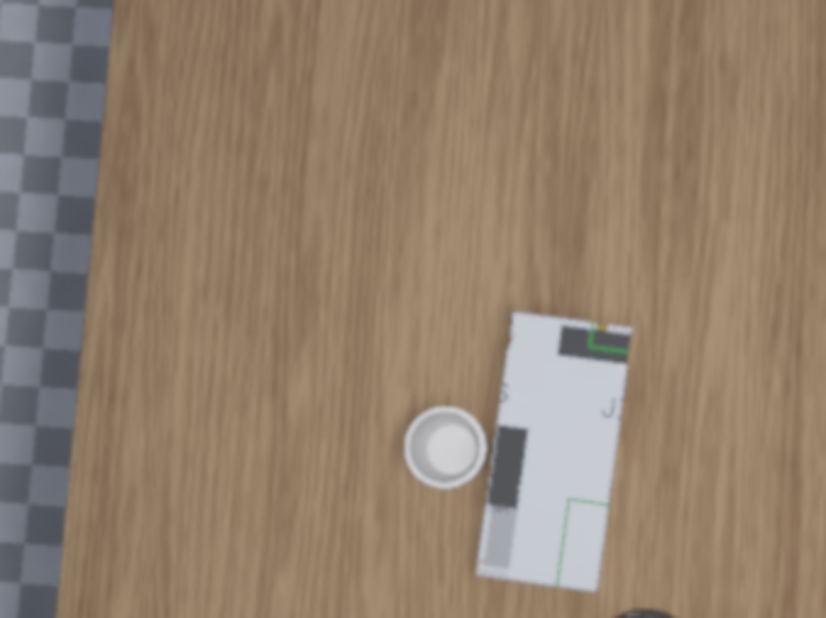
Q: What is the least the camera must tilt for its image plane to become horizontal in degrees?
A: About 9 deg
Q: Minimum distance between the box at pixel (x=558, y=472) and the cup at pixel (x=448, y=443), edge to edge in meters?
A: About 0.005 m
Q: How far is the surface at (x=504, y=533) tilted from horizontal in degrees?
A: About 0 deg
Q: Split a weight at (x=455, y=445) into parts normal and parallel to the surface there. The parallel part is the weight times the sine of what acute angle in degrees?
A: About 1 deg
